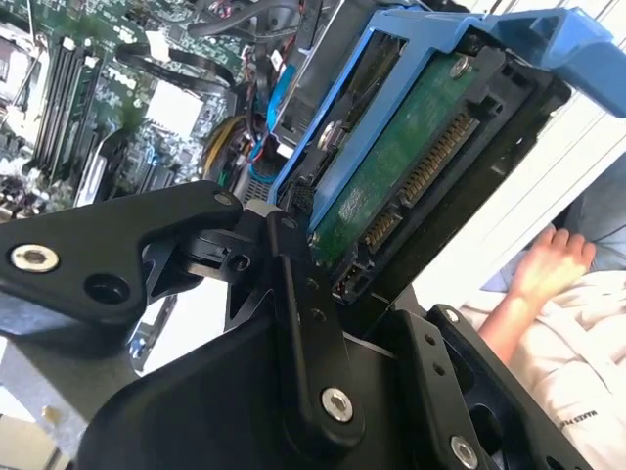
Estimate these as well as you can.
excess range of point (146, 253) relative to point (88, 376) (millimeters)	29
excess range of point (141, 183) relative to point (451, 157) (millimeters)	332
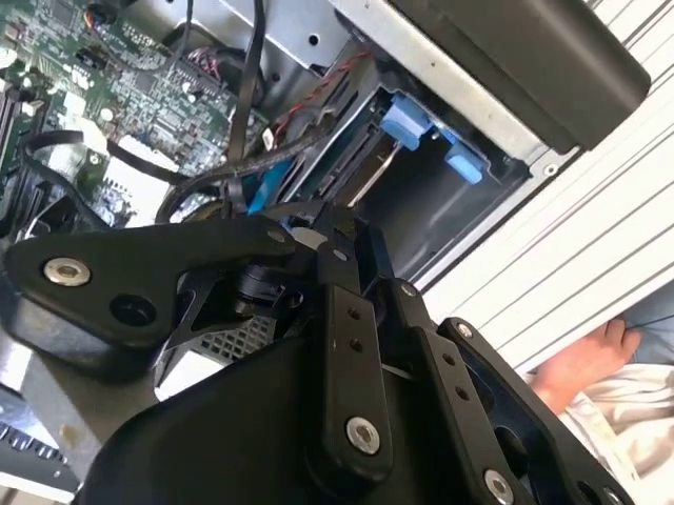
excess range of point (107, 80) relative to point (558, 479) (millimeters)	206
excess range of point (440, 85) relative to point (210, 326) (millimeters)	40
